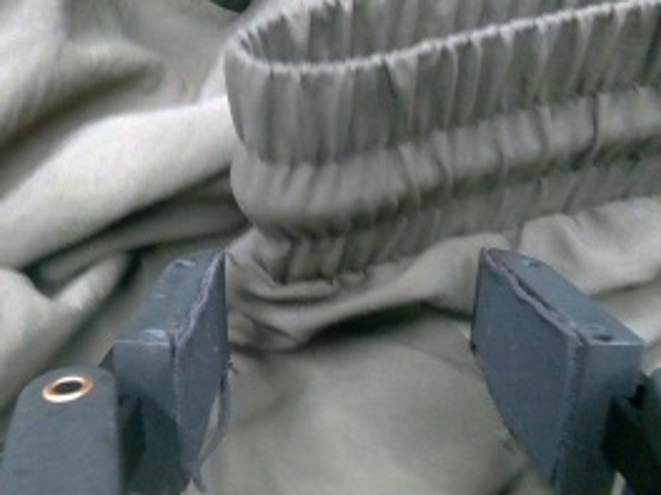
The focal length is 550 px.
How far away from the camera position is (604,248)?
14.9 centimetres

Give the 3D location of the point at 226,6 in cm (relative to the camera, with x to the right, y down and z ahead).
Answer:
(-3.1, -7.2, 16.0)

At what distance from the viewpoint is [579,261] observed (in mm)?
144

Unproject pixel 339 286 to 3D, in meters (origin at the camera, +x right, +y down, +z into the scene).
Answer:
(0.002, 0.009, 0.130)

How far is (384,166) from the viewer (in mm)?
114

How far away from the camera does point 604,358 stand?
71 millimetres

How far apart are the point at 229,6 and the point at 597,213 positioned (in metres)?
0.123

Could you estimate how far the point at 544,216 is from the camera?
0.155 m

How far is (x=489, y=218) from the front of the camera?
14.3 centimetres

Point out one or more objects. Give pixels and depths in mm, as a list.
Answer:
- ribbed elastic waistband [529,116]: 130 mm

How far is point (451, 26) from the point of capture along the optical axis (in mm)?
114

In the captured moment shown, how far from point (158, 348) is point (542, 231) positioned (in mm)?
115

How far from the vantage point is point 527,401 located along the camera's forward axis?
0.086m
